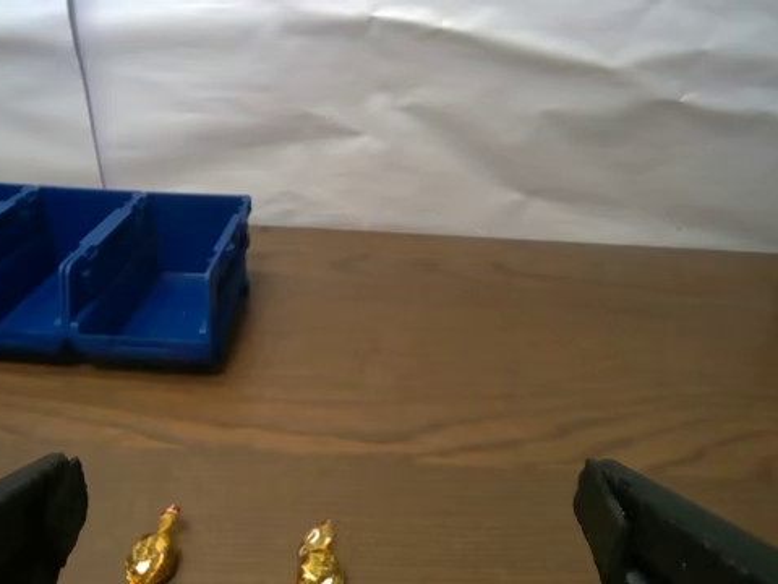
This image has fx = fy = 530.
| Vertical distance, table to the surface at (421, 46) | 20.0 cm |
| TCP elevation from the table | 17.0 cm |
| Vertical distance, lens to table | 24.7 cm |
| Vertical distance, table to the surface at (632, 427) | 0.0 cm |
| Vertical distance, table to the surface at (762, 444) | 0.0 cm |
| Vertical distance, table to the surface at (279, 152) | 8.9 cm |
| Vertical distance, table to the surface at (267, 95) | 14.7 cm |
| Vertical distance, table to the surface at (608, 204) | 4.9 cm |
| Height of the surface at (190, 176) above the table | 5.7 cm |
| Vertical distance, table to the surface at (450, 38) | 20.9 cm |
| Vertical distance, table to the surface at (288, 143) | 9.8 cm |
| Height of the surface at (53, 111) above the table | 11.9 cm |
